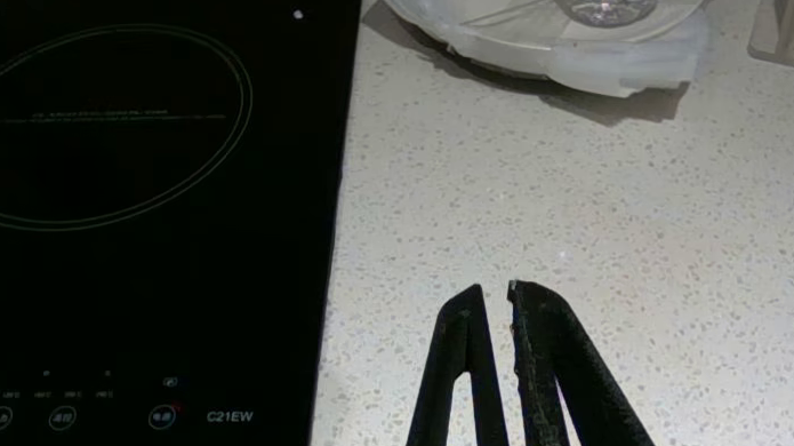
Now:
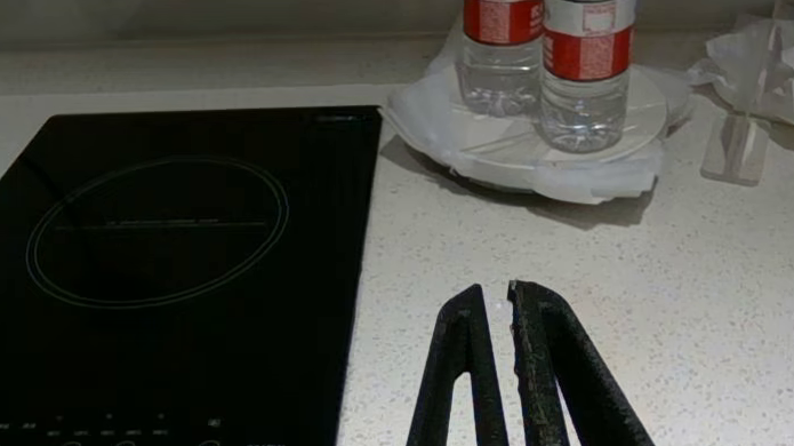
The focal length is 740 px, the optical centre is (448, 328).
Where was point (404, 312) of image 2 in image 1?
[394, 235]
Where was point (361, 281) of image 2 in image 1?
[341, 194]
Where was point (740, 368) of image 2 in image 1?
[791, 311]
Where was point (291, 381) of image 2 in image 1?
[260, 327]
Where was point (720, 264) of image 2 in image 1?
[769, 173]
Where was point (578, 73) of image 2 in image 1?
out of view
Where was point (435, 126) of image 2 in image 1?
out of view
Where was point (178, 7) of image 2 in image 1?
out of view
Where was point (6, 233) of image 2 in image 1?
out of view
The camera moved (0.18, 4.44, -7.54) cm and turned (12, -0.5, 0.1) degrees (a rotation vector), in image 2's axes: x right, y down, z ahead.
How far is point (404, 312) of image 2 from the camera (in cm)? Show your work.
In image 1: (394, 235)
Lens distortion: small
With the camera's turn undone = (394, 235) rotated by (-12, 0.5, -0.1) degrees = (401, 391)
Shift in y = 391 − 312 = 79 px
Pixels from centre = 391 − 328 = 63 px
Depth = (focal length × move down − pixels from centre × move ahead) / shift = (740 × 4.44 − 63 × (-7.54)) / 79 = (3285.6 − (-475.02)) / 79 = 3760.62 / 79 = 47.6 cm
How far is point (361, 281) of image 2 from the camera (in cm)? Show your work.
In image 1: (341, 194)
Lens distortion: small
With the camera's turn undone = (341, 194) rotated by (-12, 0.5, -0.1) degrees = (349, 351)
Shift in y = 351 − 281 = 70 px
Pixels from centre = 351 − 328 = 23 px
Depth = (focal length × move down − pixels from centre × move ahead) / shift = (740 × 4.44 − 23 × (-7.54)) / 70 = (3285.6 − (-173.42)) / 70 = 3459.02 / 70 = 49.4 cm
